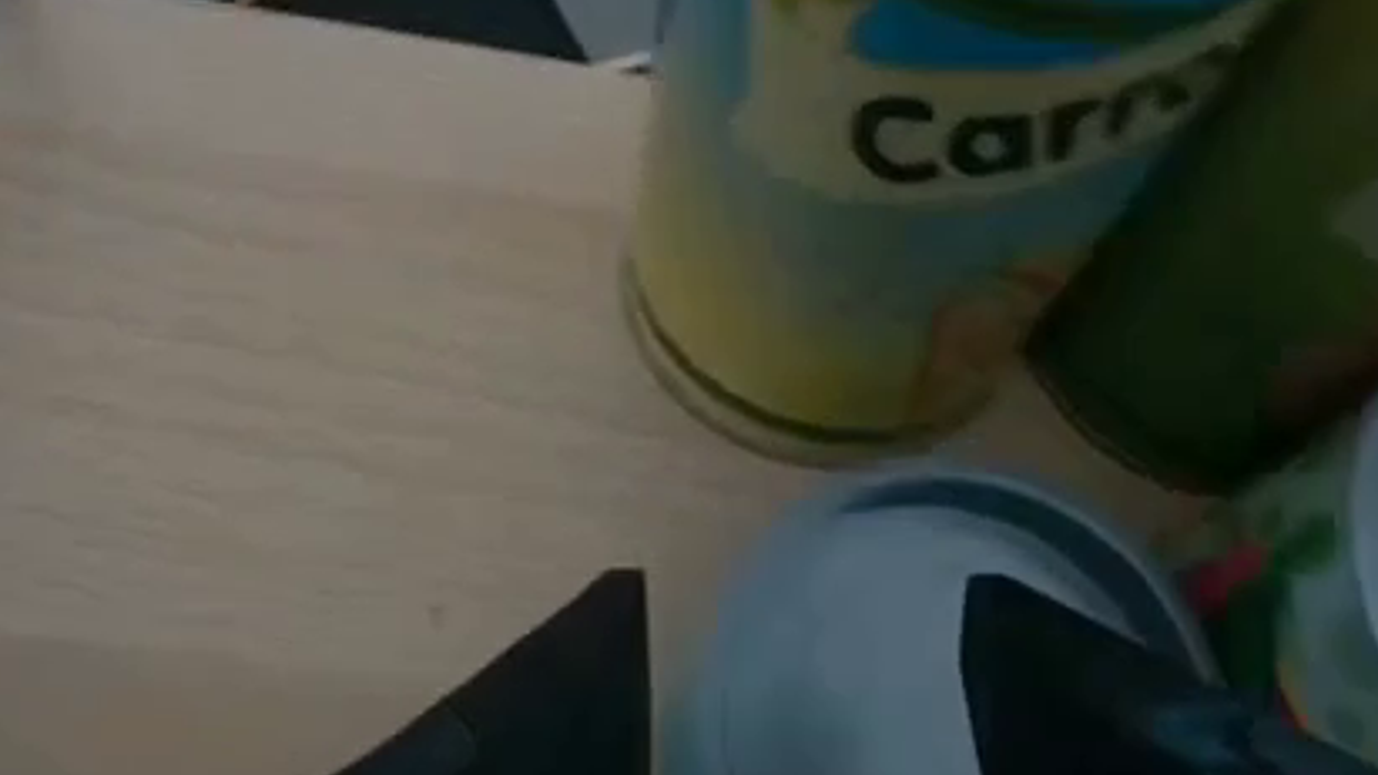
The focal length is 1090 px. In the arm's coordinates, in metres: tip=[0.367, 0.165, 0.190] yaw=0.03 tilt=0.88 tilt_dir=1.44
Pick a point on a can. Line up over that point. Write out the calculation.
Can: pixel (960, 8)
Spot straight below the gripper: (780, 689)
Offset right in the image ≈ 0.004 m
Offset up in the image ≈ 0.044 m
Image right, in the arm's axes = (cos(yaw), sin(yaw)) = (cos(0.03), sin(0.03)) = (1.000, 0.030)
Image up, in the arm's axes = (-sin(yaw), cos(yaw)) = (-0.030, 1.000)
Move = offset right × image right + offset up × image up = 0.004 × (1.000, 0.030) + 0.044 × (-0.030, 1.000) = (0.003, 0.044) m
New position = tip + move = (0.367, 0.165) + (0.003, 0.044) = (0.370, 0.209) m
Length of the move = √(0.003² + 0.044²) = 0.044 m
Lined up before the move (within 0.02 m)? 0.044 ≥ 0.02, so no
